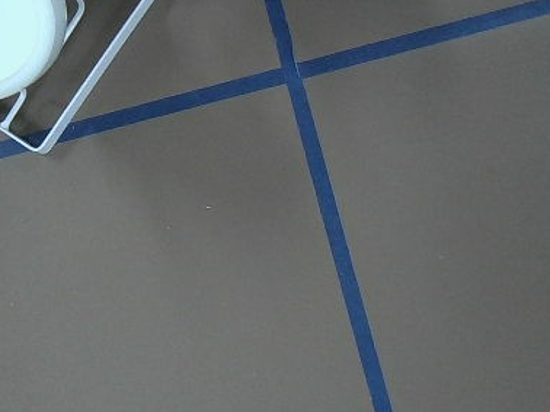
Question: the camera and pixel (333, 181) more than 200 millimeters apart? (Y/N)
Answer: Y

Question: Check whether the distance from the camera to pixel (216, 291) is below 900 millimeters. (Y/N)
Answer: Y

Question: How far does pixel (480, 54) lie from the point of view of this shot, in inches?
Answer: It's roughly 15.7 inches from the lens.

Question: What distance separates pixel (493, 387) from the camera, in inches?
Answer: 15.5 inches from the camera.

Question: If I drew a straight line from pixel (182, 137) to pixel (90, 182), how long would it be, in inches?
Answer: It's about 2.3 inches.

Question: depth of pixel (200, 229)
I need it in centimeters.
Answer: I'd say 39.2 centimeters.

